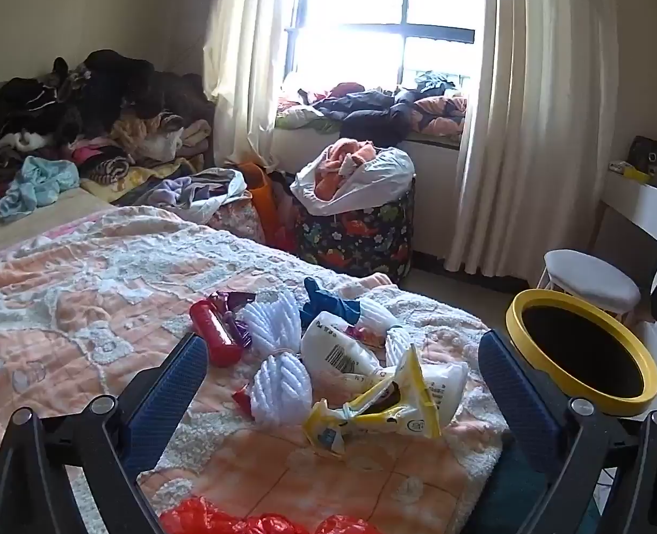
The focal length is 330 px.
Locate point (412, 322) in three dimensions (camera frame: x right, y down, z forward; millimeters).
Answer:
(113, 76, 433)

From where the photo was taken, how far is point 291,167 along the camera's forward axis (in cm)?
184.4

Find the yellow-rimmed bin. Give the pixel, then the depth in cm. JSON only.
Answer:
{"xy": [586, 349], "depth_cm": 43.1}

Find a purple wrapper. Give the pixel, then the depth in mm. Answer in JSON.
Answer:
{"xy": [231, 306], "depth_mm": 370}

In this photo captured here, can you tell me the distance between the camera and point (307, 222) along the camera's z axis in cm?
137.6

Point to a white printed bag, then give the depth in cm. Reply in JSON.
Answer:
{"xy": [339, 352], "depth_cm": 29.4}

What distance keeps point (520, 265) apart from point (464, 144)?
619 mm

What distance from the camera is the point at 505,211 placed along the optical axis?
1271 millimetres

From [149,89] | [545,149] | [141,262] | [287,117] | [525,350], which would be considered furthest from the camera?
[287,117]

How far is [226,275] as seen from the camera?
482mm

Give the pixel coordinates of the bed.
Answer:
(43, 314)

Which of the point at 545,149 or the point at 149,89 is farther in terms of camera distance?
the point at 149,89

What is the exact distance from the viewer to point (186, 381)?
0.311 feet

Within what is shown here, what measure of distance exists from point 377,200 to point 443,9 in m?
1.69

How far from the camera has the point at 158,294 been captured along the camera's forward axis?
0.42 m

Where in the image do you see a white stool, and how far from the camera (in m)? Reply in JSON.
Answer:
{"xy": [591, 282], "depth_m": 0.708}

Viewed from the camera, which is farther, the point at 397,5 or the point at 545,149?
the point at 397,5

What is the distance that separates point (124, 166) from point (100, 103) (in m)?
0.36

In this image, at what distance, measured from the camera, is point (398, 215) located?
4.181ft

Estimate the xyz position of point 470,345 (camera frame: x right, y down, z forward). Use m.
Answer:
(0.176, 0.099, 0.378)

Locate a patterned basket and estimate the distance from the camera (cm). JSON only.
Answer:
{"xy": [360, 228], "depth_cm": 125.8}

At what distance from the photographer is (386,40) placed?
1935 millimetres

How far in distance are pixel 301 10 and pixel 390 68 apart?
3.223 ft
